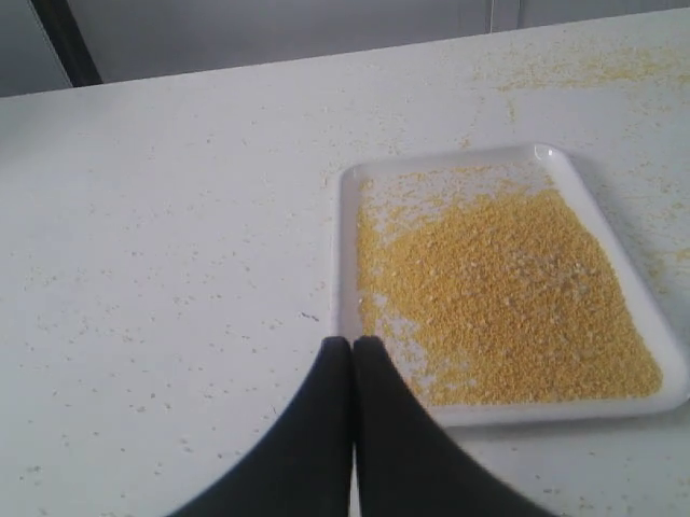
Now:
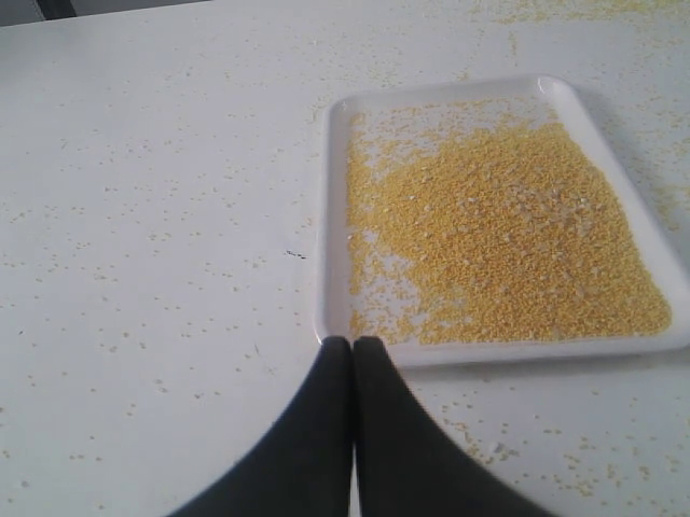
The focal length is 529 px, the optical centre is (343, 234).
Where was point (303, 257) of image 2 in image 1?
[317, 319]
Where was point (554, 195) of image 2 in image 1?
[551, 260]
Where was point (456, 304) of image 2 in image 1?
[461, 366]
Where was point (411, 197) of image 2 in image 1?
[417, 261]
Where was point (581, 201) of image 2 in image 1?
[576, 266]
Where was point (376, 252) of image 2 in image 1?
[386, 315]
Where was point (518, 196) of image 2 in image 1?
[517, 261]
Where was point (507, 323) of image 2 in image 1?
[508, 385]
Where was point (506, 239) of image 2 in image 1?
[506, 303]
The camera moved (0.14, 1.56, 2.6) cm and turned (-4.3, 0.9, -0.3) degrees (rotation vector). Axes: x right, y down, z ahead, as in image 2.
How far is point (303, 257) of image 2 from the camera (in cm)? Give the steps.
Match in image 1: (317, 319)
Lens distortion: small
With the camera's turn undone = (317, 319) rotated by (4.3, -0.9, 0.3) degrees = (309, 279)
Shift in y = 279 - 257 = 22 px
Pixels from centre = 279 - 234 = 45 px
Depth = (focal length · move down - pixels from centre · move ahead) / shift = (529 · 1.56 - 45 · 2.6) / 22 = (825.24 - 117) / 22 = 708.24 / 22 = 32.2 cm
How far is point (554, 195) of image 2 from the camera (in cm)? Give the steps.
Match in image 1: (551, 260)
Lens distortion: small
With the camera's turn undone = (551, 260) rotated by (4.3, -0.9, 0.3) degrees = (541, 221)
Shift in y = 221 - 195 = 26 px
Pixels from centre = 221 - 234 = -13 px
Depth = (focal length · move down - pixels from centre · move ahead) / shift = (529 · 1.56 - (-13) · 2.6) / 26 = (825.24 - (-33.8)) / 26 = 859.04 / 26 = 33.0 cm
